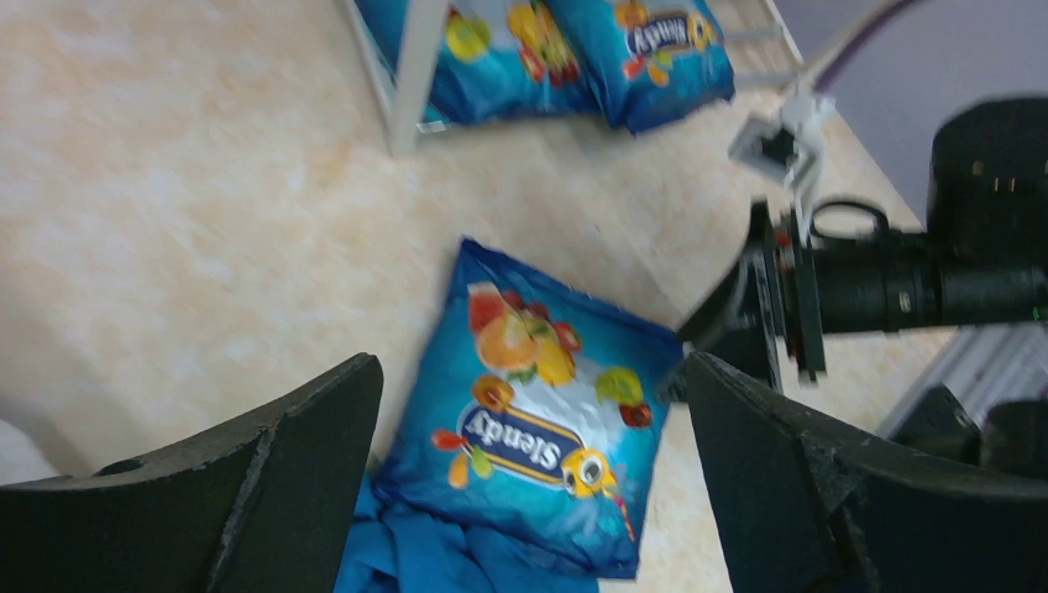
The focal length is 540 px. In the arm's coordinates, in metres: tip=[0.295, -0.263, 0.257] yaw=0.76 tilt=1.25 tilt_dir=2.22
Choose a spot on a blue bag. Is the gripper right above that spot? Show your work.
Blue bag: pixel (522, 457)
Spot straight below the gripper: (430, 436)
Error right in the picture ≈ 0.058 m
Error up in the picture ≈ -0.011 m
Picture right, in the arm's axes = (cos(yaw), sin(yaw)) = (cos(0.76), sin(0.76)) = (0.725, 0.689)
Picture up, in the arm's axes = (-sin(yaw), cos(yaw)) = (-0.689, 0.725)
Move = error right × picture right + error up × picture up = 0.058 × (0.725, 0.689) + (-0.011) × (-0.689, 0.725) = (0.050, 0.032) m
New position = tip + move = (0.295, -0.263) + (0.050, 0.032) = (0.345, -0.231) m
Distance to move = √(0.050² + 0.032²) = 0.059 m
Lined up (within 0.02 m)? 0.059 ≥ 0.02, so no
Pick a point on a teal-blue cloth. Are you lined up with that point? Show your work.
Teal-blue cloth: pixel (413, 552)
Spot straight below the gripper: (430, 436)
Error right in the picture ≈ -0.007 m
Error up in the picture ≈ -0.064 m
Picture right, in the arm's axes = (cos(yaw), sin(yaw)) = (cos(0.76), sin(0.76)) = (0.725, 0.689)
Picture up, in the arm's axes = (-sin(yaw), cos(yaw)) = (-0.689, 0.725)
Move = error right × picture right + error up × picture up = -0.007 × (0.725, 0.689) + (-0.064) × (-0.689, 0.725) = (0.039, -0.051) m
New position = tip + move = (0.295, -0.263) + (0.039, -0.051) = (0.334, -0.314) m
Distance to move = √(0.039² + (-0.051)²) = 0.064 m
Lined up (within 0.02 m)? 0.064 ≥ 0.02, so no
